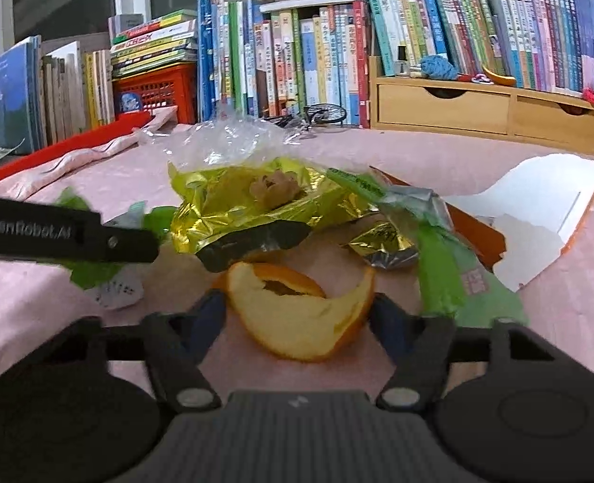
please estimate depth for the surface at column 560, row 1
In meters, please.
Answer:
0.374
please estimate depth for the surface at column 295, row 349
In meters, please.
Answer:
0.159
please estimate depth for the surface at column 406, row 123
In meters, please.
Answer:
0.570
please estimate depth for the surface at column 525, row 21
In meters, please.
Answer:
0.410
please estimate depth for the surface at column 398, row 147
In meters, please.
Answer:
0.465
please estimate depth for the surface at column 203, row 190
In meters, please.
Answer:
0.220
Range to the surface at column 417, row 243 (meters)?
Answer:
0.185
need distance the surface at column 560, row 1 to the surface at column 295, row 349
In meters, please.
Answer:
0.684
